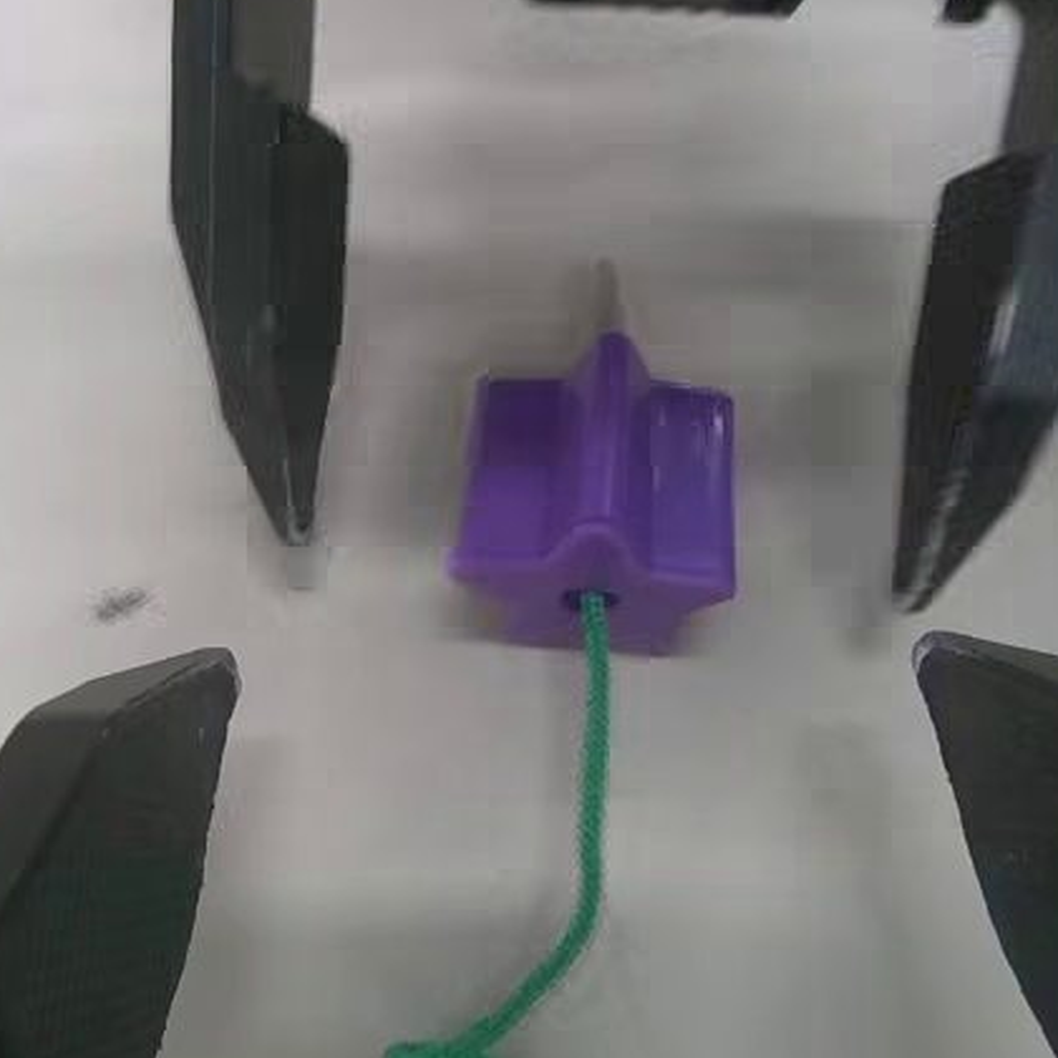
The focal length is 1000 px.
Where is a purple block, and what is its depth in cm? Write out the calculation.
Location: (603, 484)
Edges: (467, 492), (731, 492)
Size in the image = 731 - 467 = 264 px
True size ≈ 3.0 cm
Depth = focal length * true size / size in the image = 1000 * 3.0 / 264 = 11.4 cm
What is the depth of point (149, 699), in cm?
8.1
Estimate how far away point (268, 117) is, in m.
0.102
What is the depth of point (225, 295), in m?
0.105
